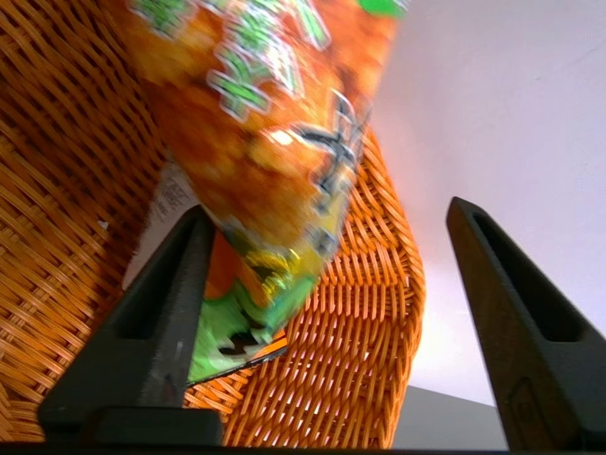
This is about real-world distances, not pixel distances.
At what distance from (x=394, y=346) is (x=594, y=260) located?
0.12 meters

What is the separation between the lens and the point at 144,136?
0.18 meters

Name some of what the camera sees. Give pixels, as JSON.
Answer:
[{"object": "orange snack bag", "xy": [259, 126]}]

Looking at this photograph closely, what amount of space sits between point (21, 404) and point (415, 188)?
211mm

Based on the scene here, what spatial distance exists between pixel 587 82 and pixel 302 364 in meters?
0.20

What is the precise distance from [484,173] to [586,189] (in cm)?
4.8

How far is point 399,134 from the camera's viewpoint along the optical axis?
0.22m

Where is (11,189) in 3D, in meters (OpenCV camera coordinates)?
(-0.102, -0.013, 0.140)

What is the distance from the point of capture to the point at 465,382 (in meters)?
0.40

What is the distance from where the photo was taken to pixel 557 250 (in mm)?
241

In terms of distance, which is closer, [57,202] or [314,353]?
[57,202]

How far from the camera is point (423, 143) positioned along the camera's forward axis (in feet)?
0.70

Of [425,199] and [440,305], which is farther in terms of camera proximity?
[440,305]

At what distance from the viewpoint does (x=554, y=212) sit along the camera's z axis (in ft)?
0.72

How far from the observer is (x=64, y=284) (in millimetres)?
156

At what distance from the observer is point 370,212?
0.22 m

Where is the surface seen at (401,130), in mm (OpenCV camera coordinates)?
(51, -50, 214)

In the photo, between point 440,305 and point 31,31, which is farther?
point 440,305
